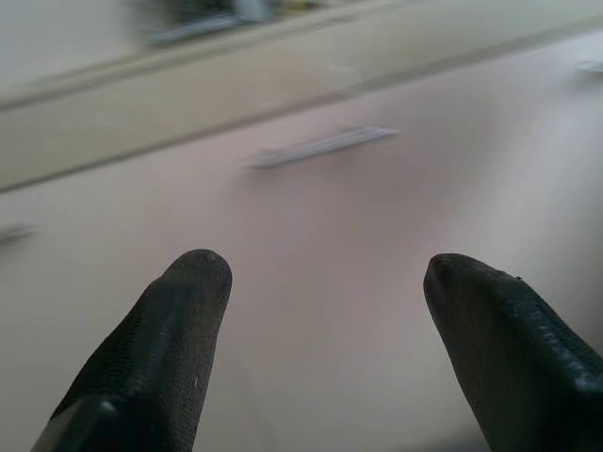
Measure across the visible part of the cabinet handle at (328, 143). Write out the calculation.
True size ≈ 16.2 cm
Opposite edges: (246, 166), (387, 128)
Size in the image = √((387 - 246)² + (166 - 128)²) = 146 px
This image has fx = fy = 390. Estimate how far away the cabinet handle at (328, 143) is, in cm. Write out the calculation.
Depth = focal length · true size / size in the image = 390 · 16.2 / 146 = 43.3 cm
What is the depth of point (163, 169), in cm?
39.3
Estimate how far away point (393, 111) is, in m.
0.42
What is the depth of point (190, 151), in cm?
39.1
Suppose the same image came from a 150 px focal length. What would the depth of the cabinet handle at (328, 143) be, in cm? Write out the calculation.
Depth = focal length · true size / size in the image = 150 · 16.2 / 146 = 16.6 cm
